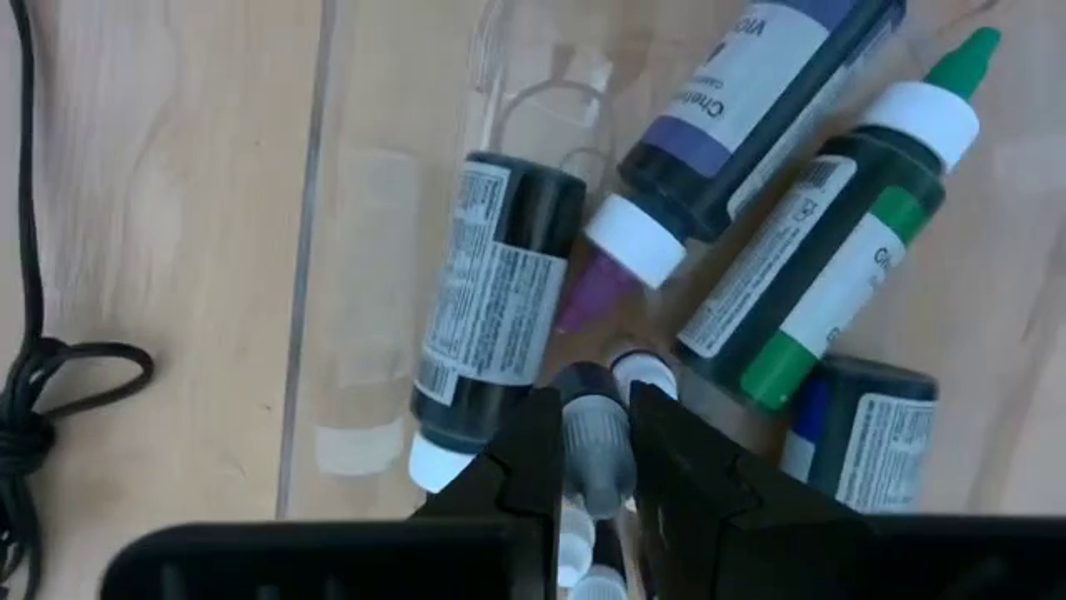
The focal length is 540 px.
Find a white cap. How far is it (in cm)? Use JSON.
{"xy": [635, 240], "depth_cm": 14.3}
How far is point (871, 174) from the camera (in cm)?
13.6
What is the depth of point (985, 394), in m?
0.175
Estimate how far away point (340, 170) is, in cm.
17.4
